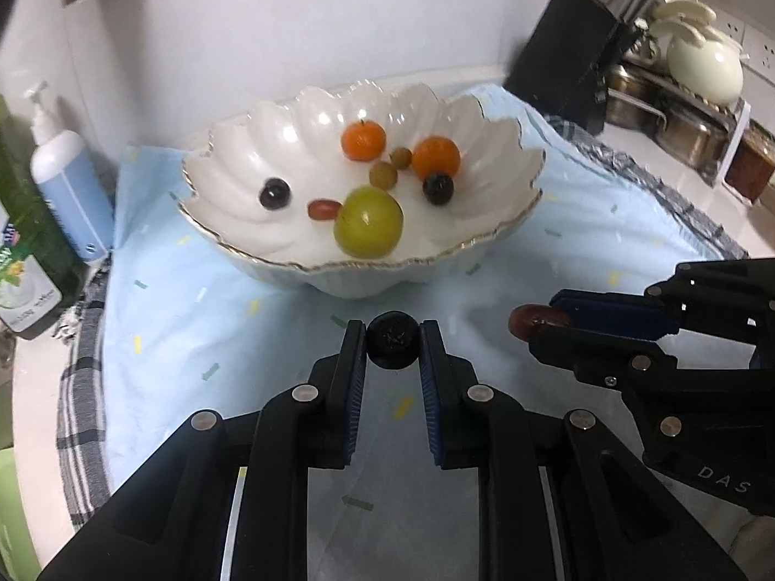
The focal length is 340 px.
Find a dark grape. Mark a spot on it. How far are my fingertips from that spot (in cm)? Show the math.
Where the fingertips would meet: at (391, 332), depth ≈ 13.1 cm
Dark grape: at (392, 348), depth ≈ 11.5 cm
Forward = object depth − fingertip depth = 11.5 − 13.1 = -1.6 cm
Right of the fingertips ≈ 0.0 cm
Down from the fingertips ≈ 0.2 cm
Straight-line distance = √(forward² + right² + down²) = √((-1.6)² + 0.0² + 0.2²) = 1.6 cm
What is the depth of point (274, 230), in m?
0.257
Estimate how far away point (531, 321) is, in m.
0.128
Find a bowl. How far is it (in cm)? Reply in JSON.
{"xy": [527, 179], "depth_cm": 23.0}
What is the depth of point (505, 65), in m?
0.514
